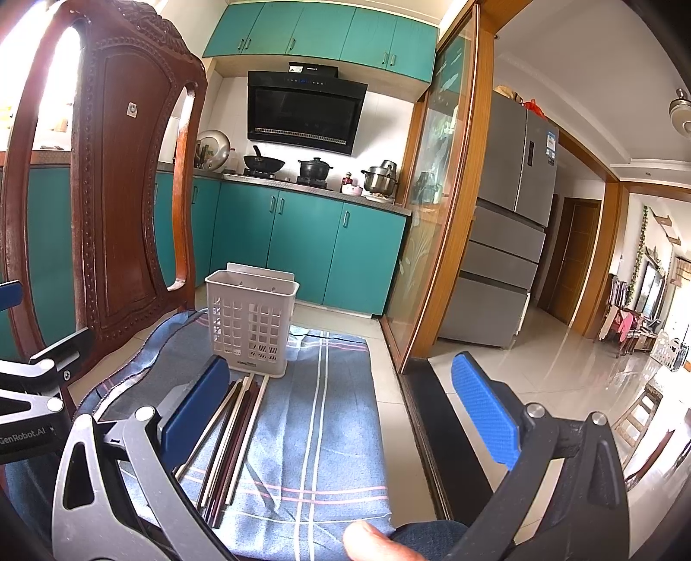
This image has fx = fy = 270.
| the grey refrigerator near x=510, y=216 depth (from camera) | 1.5 metres |
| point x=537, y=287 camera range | 3.4 metres |
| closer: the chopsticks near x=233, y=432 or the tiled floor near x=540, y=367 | the chopsticks |
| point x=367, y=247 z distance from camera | 1.7 metres |
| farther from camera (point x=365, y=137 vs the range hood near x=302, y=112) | point x=365, y=137 |
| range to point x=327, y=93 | 1.5 metres |
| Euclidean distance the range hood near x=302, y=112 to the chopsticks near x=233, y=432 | 2.0 metres |
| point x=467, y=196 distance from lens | 1.2 metres |
